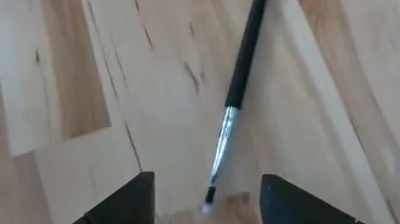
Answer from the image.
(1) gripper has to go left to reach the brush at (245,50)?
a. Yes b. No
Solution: b
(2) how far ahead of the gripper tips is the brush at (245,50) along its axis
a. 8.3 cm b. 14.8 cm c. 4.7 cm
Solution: c
